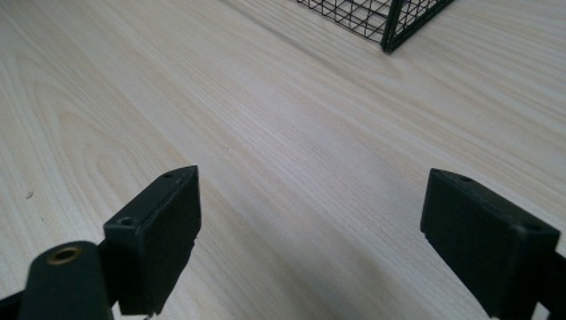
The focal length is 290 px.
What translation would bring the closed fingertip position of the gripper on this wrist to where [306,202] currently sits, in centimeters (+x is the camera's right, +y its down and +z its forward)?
(0.3, 1.5, 3.5)

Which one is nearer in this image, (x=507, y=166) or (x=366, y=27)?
(x=507, y=166)

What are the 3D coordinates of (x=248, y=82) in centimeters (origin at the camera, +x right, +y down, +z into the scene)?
(-2.2, -5.2, 19.2)

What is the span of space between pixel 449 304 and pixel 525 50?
6.83 inches

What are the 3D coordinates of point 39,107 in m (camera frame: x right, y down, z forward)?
(-0.166, -0.036, 0.196)

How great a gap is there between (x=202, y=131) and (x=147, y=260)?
0.120 meters

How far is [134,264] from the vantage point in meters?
0.062

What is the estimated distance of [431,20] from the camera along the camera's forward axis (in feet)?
0.689

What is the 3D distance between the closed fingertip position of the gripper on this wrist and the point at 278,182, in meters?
0.044

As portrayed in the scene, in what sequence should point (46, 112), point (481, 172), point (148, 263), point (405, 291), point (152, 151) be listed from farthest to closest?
point (46, 112)
point (152, 151)
point (481, 172)
point (405, 291)
point (148, 263)

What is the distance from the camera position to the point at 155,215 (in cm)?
6.6

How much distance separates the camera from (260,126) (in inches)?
6.84

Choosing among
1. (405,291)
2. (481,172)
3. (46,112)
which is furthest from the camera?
(46,112)

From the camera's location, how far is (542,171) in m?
0.146

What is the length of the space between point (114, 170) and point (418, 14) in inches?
9.02

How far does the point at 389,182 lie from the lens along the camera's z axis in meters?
0.149

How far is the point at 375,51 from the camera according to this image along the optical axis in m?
0.198

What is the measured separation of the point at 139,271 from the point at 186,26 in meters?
0.215

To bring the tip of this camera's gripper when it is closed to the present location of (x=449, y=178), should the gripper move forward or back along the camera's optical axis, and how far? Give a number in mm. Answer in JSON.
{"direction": "back", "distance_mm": 29}

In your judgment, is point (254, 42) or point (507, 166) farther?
point (254, 42)

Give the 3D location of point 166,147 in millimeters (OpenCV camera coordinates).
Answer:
(-69, -7, 171)

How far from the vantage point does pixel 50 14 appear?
9.88 inches

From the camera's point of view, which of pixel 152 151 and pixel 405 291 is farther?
pixel 152 151

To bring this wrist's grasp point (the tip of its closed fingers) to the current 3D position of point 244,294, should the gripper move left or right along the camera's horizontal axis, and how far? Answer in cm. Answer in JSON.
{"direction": "left", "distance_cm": 2.6}

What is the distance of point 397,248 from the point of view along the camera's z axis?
0.436 feet

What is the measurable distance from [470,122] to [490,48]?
0.220 feet

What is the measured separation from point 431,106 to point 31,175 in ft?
0.786
